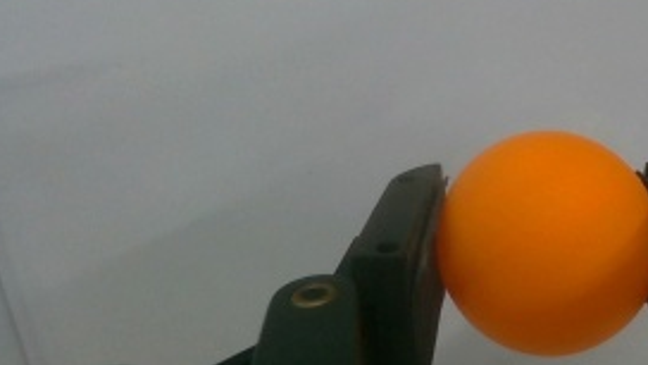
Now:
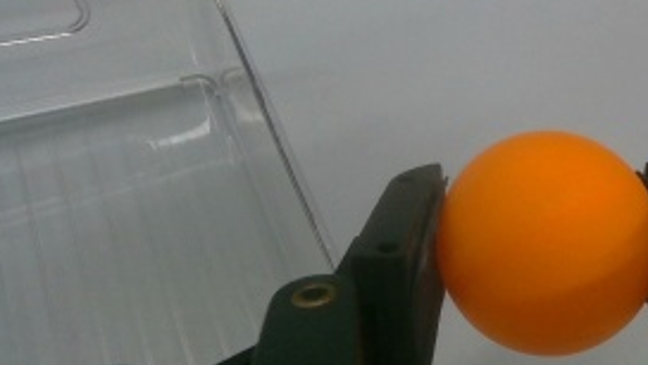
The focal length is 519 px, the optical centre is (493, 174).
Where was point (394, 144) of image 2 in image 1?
[212, 154]
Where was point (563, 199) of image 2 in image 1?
moved
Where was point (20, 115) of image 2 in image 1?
out of view
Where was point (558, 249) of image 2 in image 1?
moved
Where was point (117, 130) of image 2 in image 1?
out of view
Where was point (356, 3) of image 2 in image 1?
out of view
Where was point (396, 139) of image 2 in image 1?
[216, 147]
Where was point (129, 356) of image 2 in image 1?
out of view
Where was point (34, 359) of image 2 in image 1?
out of view
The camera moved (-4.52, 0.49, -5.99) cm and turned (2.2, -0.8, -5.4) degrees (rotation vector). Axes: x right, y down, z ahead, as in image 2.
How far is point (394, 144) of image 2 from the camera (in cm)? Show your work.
In image 1: (212, 154)
Lens distortion: small
Without the rotation = (212, 154) rotated by (-2.2, 0.8, 5.4) degrees = (224, 148)
Parallax in x = 224 - 394 = -170 px
Pixels from centre = 224 - 493 = -269 px
Depth = (focal length × move right - pixels from centre × move ahead) / parallax = (519 × (-4.52) - (-269) × (-5.99)) / (-170) = (-2345.88 - 1611.31) / (-170) = -3957.19 / (-170) = 23.3 cm
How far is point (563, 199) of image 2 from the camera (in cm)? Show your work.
In image 1: it moved, so can't triangulate
Estimated depth ≈ 7.5 cm
